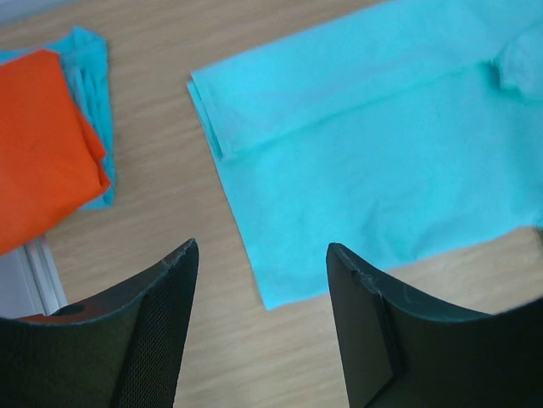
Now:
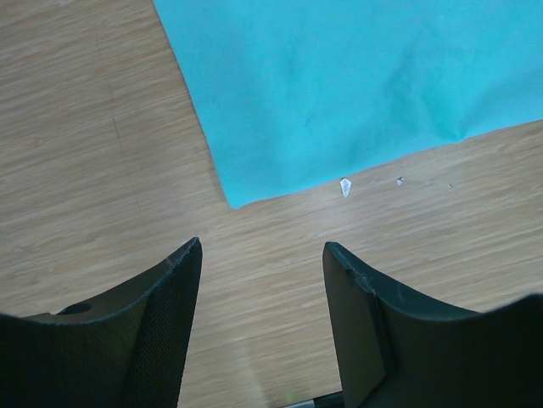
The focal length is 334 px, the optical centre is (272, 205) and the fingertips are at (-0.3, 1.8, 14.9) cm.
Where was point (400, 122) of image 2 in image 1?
[372, 251]
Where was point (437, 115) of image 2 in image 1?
[395, 246]
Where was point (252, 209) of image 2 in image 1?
[280, 310]
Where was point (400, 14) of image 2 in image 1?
[364, 190]
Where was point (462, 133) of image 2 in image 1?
[414, 257]
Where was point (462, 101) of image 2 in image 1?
[410, 237]
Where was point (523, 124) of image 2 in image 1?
[455, 249]
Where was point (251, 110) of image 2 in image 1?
[279, 247]
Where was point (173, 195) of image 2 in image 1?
[228, 302]
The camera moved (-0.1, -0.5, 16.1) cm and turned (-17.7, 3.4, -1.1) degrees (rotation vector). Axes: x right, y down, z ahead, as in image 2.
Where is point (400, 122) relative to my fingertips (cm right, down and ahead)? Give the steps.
Match in image 1: (372, 251)
Lens distortion: small
Without the rotation = (372, 251) rotated by (17.7, -3.4, 1.1) degrees = (351, 149)
Parallax in x = 351 − 400 = -49 px
Pixels from centre = 351 − 272 = 79 px
Depth = (focal length × move right − pixels from centre × move ahead) ÷ parallax = (334 × (-0.1) − 79 × 16.1) ÷ (-49) = (-33.4 − 1271.9) ÷ (-49) = -1305.3 ÷ (-49) = 26.6 cm
Right of the camera = (x − centre x) × depth ÷ focal length = (400 − 272) × 26.6 ÷ 334 = 10.2 cm
Down from the camera = (y − centre y) × depth ÷ focal length = (122 − 205) × 26.6 ÷ 334 = -6.6 cm
Offset = (right, down, depth) − fingertips = (10.2, -6.6, 26.6) − (-0.3, 1.8, 14.9) = (10.5, -8.4, 11.7) cm
Would the fingertips close on that exact spot? no
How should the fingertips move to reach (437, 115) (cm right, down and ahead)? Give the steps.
Match in image 1: (395, 246)
Lens distortion: small
Without the rotation = (395, 246) rotated by (17.7, -3.4, 1.1) degrees = (374, 144)
Parallax in x = 374 − 437 = -63 px
Pixels from centre = 374 − 272 = 102 px
Depth = (focal length × move right − pixels from centre × move ahead) ÷ parallax = (334 × (-0.1) − 102 × 16.1) ÷ (-63) = (-33.4 − 1642.2) ÷ (-63) = -1675.6 ÷ (-63) = 26.6 cm
Right of the camera ≈ 13.2 cm
Down from the camera ≈ -7.3 cm
Offset = (right, down, depth) − fingertips = (13.2, -7.3, 26.6) − (-0.3, 1.8, 14.9) = (13.5, -9.1, 11.7) cm
Would the fingertips close on that exact spot? no
